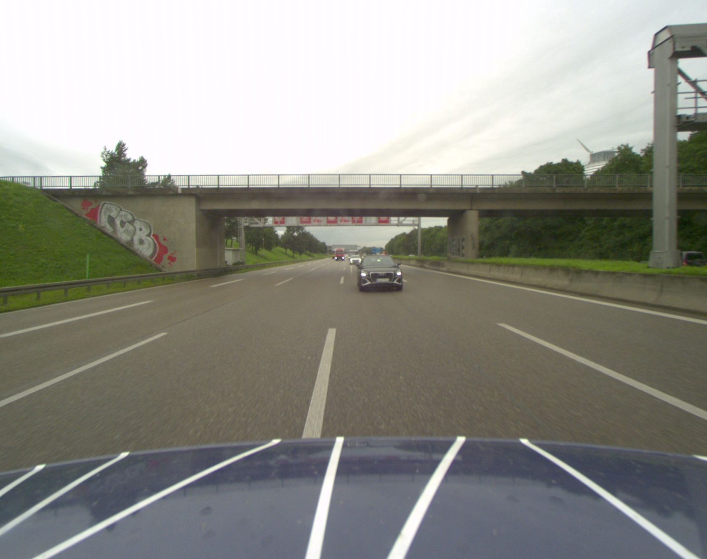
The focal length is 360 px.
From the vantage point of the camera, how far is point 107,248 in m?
24.8

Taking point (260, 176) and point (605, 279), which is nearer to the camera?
point (605, 279)

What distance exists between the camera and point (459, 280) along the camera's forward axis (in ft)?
65.1

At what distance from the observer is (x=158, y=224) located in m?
27.7

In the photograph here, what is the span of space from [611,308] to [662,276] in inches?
52.4

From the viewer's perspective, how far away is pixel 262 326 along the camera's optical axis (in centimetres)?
863

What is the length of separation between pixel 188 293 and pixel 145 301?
262 centimetres

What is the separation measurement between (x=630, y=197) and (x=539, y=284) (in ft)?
70.2

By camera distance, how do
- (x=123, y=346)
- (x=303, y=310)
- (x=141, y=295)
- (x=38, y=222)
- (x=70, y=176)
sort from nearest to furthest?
(x=123, y=346) → (x=303, y=310) → (x=141, y=295) → (x=38, y=222) → (x=70, y=176)

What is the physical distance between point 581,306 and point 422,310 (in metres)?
4.34

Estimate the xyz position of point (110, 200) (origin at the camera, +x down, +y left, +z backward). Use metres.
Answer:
(-6.26, 19.40, -27.52)

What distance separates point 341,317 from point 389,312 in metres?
1.44

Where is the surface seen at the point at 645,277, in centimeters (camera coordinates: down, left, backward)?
(-7, -759, -964)

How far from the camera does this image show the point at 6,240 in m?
20.0

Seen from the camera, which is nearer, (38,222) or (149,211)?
(38,222)

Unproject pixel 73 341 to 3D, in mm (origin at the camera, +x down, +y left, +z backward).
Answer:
(1310, 6023, -7574)

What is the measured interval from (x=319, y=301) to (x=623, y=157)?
5676cm

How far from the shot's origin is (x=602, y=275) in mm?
11088

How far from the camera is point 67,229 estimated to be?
24046 millimetres

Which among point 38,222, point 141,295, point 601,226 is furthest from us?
point 601,226

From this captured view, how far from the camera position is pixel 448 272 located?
2676 centimetres

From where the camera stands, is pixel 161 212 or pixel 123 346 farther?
pixel 161 212

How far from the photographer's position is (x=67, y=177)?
88.7ft
